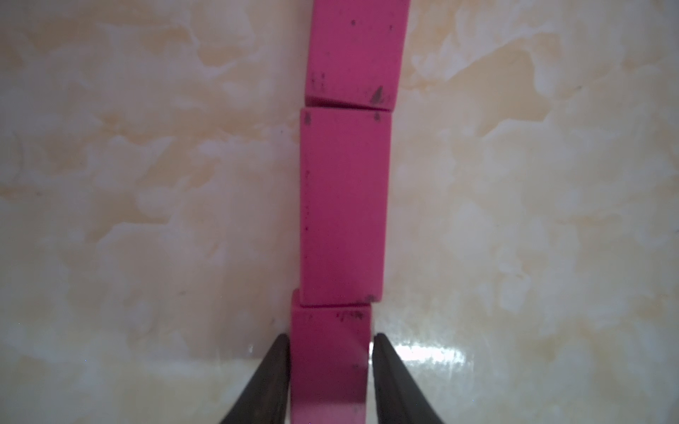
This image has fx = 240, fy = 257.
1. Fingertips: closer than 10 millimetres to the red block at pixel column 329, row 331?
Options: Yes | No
No
